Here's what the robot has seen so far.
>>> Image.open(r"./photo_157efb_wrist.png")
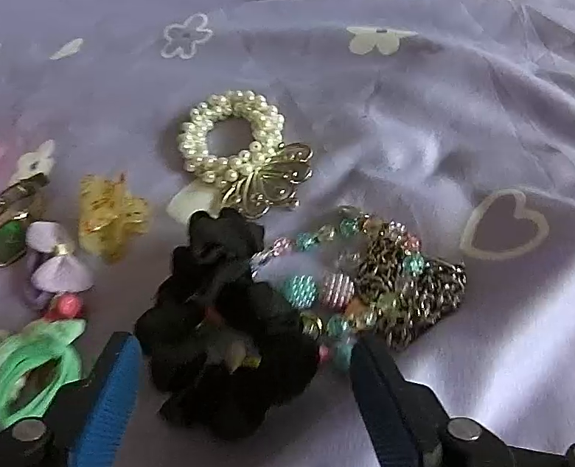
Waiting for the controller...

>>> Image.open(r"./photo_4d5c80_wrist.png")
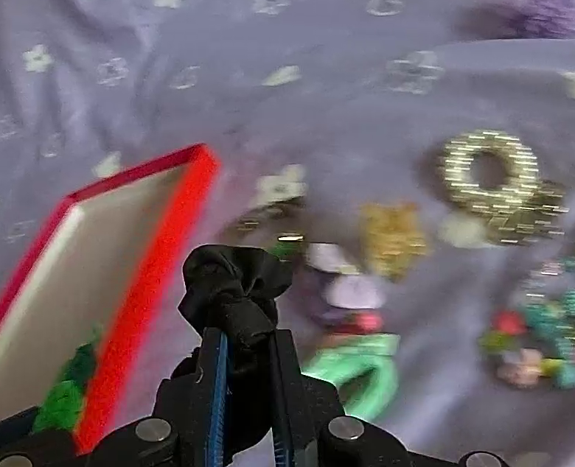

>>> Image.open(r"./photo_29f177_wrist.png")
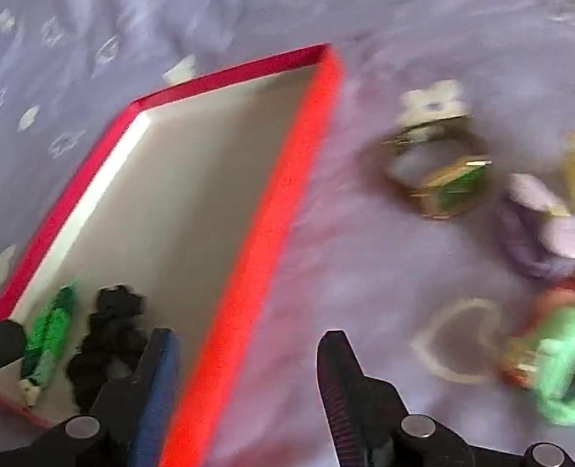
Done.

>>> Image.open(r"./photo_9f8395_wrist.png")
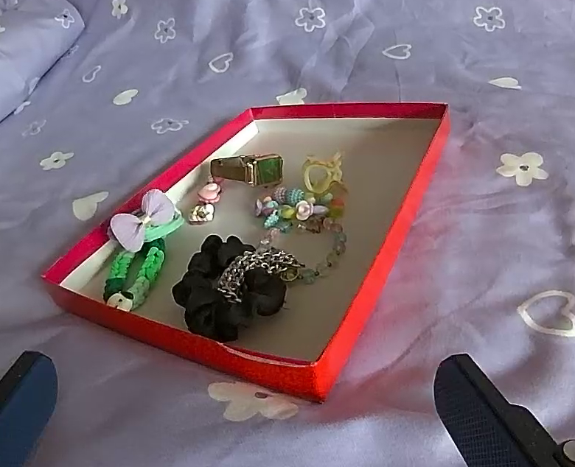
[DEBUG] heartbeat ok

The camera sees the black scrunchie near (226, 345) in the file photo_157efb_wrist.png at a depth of 146mm.
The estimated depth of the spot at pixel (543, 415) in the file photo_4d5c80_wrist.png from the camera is 155mm.
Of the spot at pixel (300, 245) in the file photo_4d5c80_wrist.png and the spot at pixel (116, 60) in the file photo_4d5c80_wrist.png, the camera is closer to the spot at pixel (300, 245) in the file photo_4d5c80_wrist.png.
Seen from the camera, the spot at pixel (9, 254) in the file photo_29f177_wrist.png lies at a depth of 354mm.
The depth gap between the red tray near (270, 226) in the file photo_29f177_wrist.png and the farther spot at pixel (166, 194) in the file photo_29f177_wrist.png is 99mm.
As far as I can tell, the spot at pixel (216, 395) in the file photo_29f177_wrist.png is 181mm from the camera.
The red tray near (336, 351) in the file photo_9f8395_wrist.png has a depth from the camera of 189mm.
